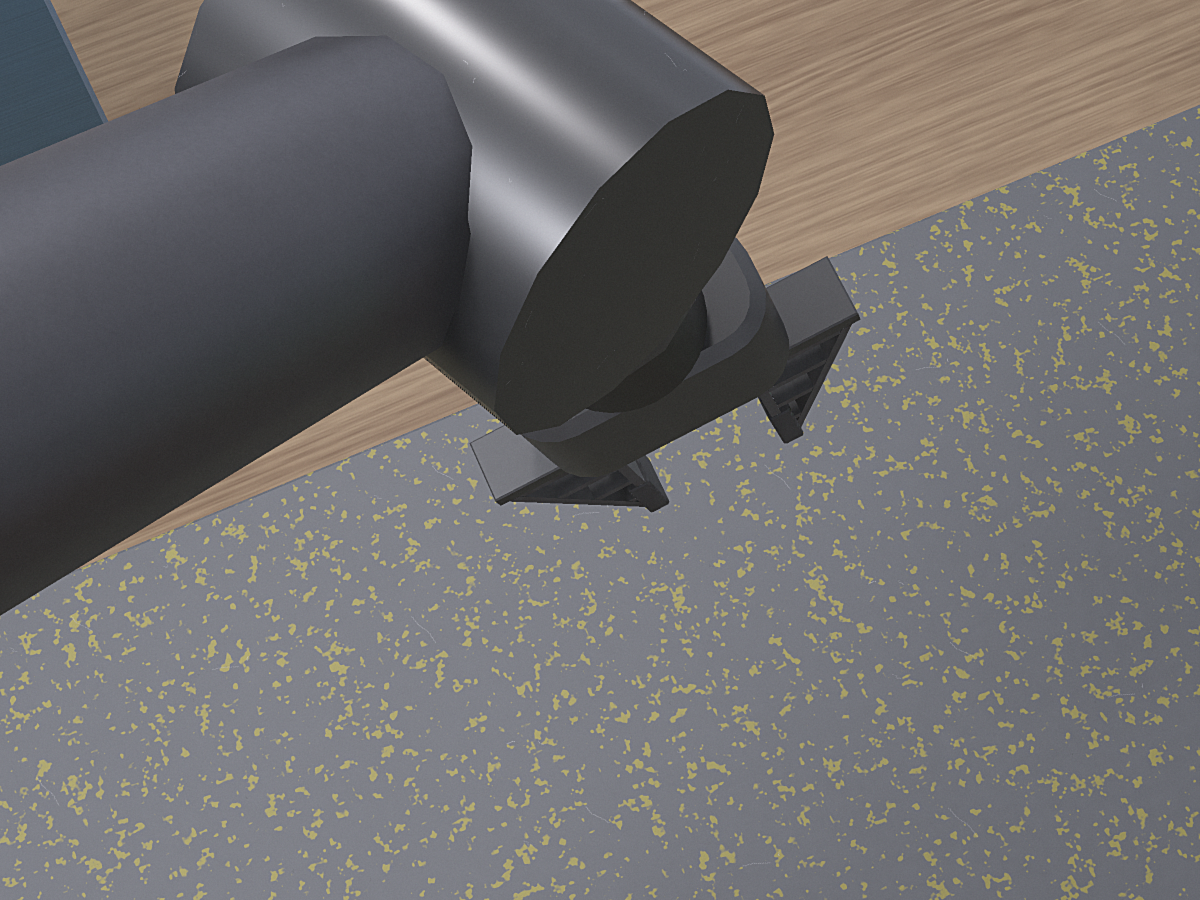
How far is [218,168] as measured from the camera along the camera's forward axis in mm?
272

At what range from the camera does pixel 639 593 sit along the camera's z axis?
0.851 m

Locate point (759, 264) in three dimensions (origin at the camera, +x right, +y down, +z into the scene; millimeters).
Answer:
(171, -199, 1996)

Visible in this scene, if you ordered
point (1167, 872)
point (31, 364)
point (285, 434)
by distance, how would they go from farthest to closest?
point (1167, 872), point (285, 434), point (31, 364)

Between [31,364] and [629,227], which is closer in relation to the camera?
[31,364]

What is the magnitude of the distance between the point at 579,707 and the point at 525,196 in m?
0.554

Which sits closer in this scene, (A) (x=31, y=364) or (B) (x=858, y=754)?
(A) (x=31, y=364)

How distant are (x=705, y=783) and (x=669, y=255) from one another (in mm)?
511

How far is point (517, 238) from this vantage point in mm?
298

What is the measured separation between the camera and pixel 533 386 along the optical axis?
326 mm

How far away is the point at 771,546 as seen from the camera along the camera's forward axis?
33.79 inches

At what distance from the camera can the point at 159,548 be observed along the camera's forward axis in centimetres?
86.8

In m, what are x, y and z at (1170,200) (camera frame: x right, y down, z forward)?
(0.285, -0.125, 0.928)

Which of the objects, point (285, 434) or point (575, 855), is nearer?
point (285, 434)

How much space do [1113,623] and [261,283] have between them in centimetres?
64.1

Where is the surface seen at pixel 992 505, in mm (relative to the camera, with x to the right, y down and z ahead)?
(182, 26, 863)

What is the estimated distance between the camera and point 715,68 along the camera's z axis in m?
0.320

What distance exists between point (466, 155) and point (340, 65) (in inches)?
0.97

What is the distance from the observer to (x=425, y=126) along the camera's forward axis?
29.8 centimetres

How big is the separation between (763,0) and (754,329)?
1.773m

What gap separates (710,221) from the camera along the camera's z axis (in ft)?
1.124

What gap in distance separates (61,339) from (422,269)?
0.066m

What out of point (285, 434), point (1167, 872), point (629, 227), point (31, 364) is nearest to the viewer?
point (31, 364)
